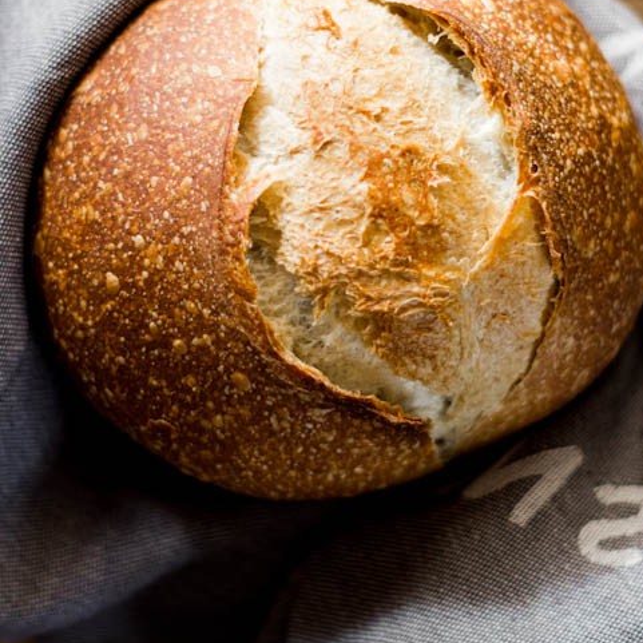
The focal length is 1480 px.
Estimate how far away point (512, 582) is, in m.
0.537
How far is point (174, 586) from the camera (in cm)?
58.4
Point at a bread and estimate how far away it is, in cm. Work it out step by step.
Pixel: (345, 214)
Opposite edges: (56, 332), (623, 96)
Apparent size = sqrt((623 - 56)^2 + (332 - 96)^2) = 614 px
Real size: about 20.5 cm
Depth = focal length * real size / apparent size = 1480 * 20.5 / 614 = 49.4 cm
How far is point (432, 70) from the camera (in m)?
0.496
